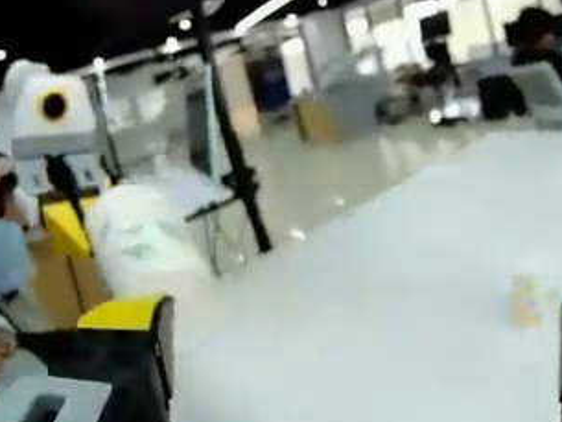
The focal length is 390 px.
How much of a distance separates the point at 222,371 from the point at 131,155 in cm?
555.5

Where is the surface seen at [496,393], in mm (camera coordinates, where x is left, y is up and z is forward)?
(-194, -192, 314)

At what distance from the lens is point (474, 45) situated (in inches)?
180.01

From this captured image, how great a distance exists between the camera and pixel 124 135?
5.48 m

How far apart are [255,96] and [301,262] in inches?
194.41

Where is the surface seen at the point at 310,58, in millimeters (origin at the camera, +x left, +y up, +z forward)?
(-367, 2077, 5051)

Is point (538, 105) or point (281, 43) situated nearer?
point (538, 105)

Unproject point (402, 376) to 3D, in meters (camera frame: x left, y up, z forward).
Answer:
(-0.122, -0.188, 0.392)

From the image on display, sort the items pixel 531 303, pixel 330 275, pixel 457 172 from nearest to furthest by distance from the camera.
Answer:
pixel 531 303, pixel 330 275, pixel 457 172

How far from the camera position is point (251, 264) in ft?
2.61

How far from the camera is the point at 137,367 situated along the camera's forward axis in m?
0.08

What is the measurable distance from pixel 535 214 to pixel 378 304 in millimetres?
328

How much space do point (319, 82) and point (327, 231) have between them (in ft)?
15.32

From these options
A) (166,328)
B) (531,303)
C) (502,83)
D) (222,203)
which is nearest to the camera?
(166,328)

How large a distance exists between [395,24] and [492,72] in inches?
63.08

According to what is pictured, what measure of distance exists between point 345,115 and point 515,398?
517.9cm

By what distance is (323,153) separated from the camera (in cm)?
503.7

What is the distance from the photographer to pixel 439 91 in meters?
4.80

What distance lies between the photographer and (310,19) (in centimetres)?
495.4

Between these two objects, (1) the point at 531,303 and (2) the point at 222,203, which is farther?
(2) the point at 222,203

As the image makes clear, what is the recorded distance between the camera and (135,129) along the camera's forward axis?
18.012ft

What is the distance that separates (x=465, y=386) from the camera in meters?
0.34

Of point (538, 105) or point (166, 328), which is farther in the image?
point (538, 105)
